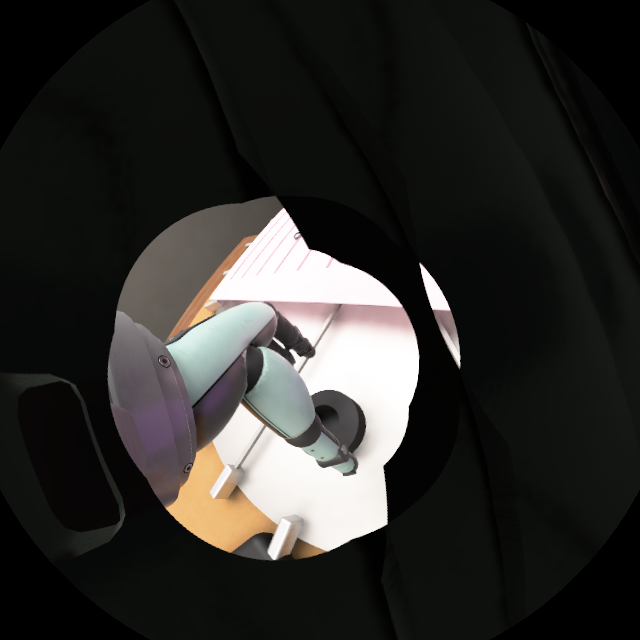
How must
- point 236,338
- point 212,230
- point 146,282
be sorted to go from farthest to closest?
point 212,230 > point 146,282 > point 236,338

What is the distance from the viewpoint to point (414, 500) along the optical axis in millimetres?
13

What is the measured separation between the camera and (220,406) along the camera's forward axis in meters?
0.061

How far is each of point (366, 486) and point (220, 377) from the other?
0.181 meters

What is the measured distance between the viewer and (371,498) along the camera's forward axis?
14.8 cm

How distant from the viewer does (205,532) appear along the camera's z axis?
18.4cm

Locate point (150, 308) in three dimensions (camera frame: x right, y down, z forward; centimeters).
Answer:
(-192.7, -13.1, 195.9)

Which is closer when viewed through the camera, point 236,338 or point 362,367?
point 236,338

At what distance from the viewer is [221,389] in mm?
63

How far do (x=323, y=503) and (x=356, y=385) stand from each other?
0.436 feet

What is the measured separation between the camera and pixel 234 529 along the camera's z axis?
0.178 meters

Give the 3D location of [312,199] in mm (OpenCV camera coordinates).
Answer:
(-1, -12, 19)

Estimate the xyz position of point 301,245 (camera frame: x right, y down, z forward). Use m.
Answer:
(-0.034, -0.138, 0.387)

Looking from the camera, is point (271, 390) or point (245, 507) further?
point (245, 507)

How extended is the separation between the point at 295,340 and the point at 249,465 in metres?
0.192

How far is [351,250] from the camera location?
0.019 meters

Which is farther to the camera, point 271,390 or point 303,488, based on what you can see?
point 303,488

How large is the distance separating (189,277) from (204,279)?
0.199 metres

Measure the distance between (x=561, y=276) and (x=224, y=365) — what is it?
0.283ft

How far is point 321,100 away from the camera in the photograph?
1.5 centimetres

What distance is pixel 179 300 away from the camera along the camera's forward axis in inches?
86.92

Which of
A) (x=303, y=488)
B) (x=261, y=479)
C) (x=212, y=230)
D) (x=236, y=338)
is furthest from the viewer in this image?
(x=212, y=230)

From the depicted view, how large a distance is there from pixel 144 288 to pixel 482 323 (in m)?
2.721
